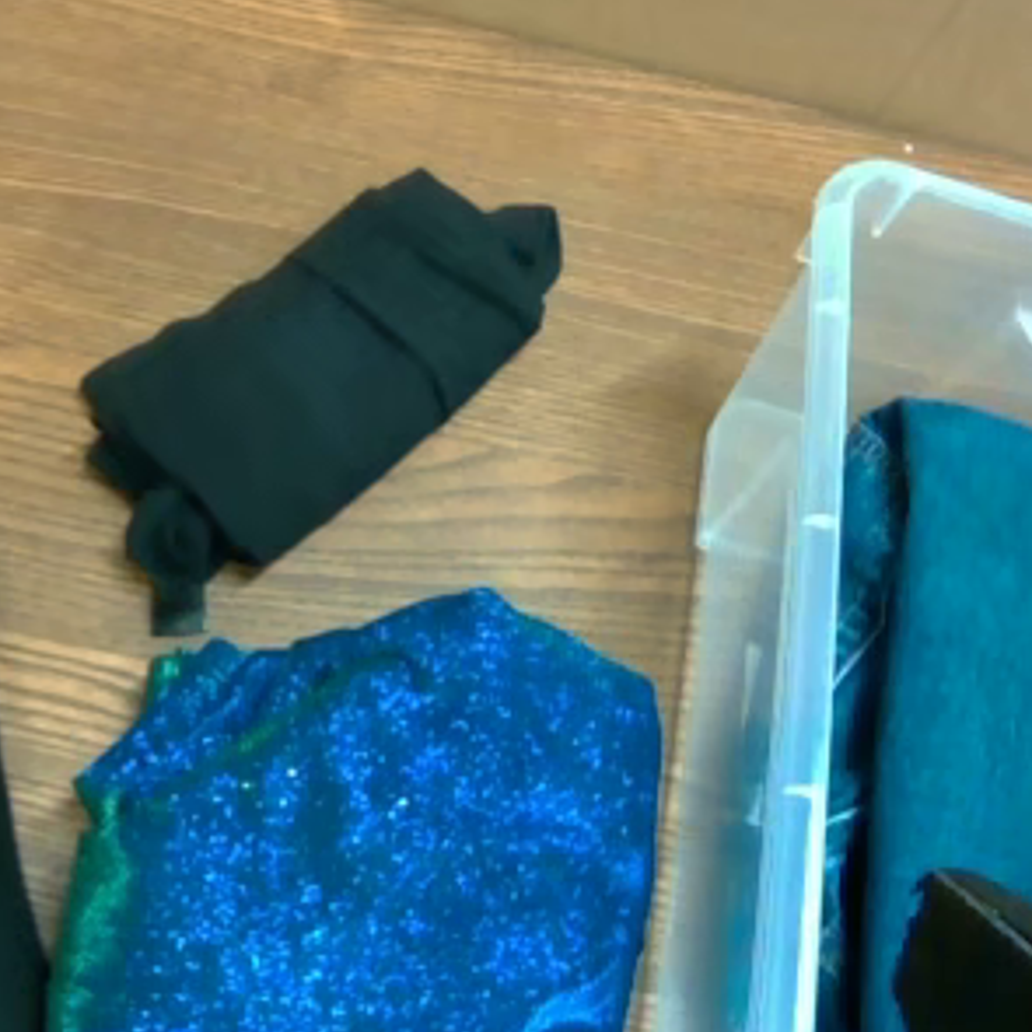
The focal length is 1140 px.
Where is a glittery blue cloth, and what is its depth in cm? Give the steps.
Position in the image: (362, 890)
Opposite edges: (78, 862), (652, 862)
Apparent span = 652 − 78 = 574 px
Real span ≈ 17.4 cm
Depth = focal length × real span ÷ apparent span = 1140 × 17.4 ÷ 574 = 34.6 cm
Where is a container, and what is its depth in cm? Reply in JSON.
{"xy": [974, 299], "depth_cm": 41.9}
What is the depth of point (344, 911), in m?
0.315
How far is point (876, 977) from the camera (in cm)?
32.8
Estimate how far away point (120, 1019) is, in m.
0.295
